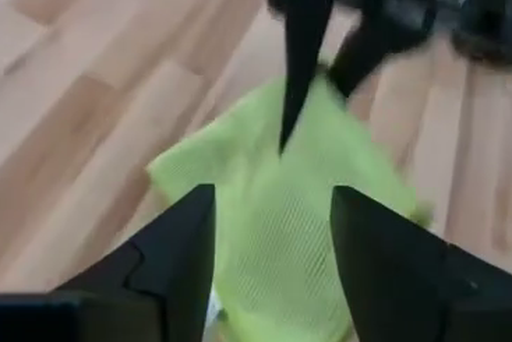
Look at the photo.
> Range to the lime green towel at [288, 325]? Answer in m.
0.255
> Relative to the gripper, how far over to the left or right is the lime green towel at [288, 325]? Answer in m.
right 0.016
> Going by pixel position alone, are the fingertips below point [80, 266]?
no
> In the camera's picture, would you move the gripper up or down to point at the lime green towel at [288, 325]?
down
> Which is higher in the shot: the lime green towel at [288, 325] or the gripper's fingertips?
the gripper's fingertips
